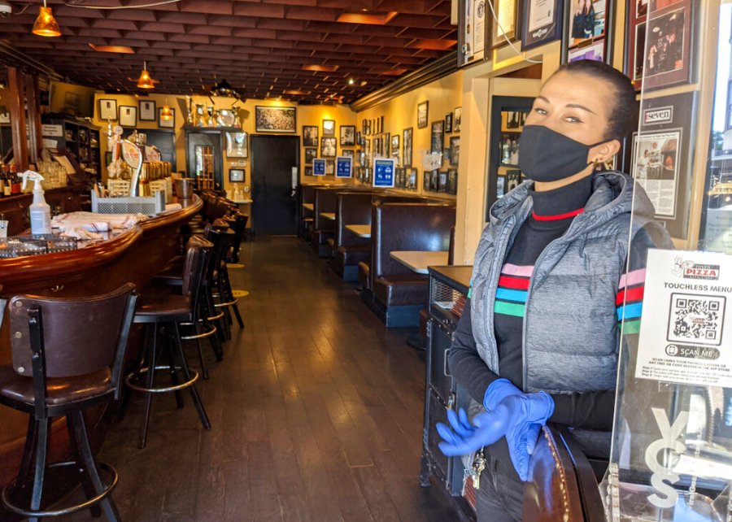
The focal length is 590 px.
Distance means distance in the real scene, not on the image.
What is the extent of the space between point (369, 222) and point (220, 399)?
495 cm

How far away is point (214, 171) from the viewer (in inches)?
534

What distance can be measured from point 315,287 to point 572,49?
18.6ft

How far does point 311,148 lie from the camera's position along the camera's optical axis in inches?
551

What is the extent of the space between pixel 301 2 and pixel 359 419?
4.19 m

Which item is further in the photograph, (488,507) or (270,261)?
(270,261)

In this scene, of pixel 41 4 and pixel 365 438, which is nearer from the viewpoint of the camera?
pixel 365 438

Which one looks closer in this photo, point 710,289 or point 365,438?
point 710,289

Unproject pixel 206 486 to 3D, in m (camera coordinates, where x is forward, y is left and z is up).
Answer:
(2.87, 0.78, -1.10)

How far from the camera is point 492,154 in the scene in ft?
12.9

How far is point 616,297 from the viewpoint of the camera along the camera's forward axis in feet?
4.30

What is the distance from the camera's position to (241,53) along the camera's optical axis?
8.41 metres

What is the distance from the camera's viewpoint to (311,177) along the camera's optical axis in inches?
553

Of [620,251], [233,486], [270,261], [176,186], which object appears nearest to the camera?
[620,251]

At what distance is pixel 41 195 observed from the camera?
3.28 m

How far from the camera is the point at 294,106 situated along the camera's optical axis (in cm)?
1376

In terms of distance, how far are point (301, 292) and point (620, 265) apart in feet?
20.8

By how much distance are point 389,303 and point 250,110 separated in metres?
9.08

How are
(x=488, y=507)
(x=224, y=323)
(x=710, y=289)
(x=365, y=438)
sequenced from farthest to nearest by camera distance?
(x=224, y=323) → (x=365, y=438) → (x=488, y=507) → (x=710, y=289)

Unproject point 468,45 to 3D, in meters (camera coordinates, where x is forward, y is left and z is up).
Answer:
(3.70, -0.64, 1.35)

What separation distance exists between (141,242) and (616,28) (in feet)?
11.2

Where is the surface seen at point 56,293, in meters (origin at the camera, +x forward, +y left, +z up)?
(2.80, 1.47, -0.15)

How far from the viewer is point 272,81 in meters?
10.9
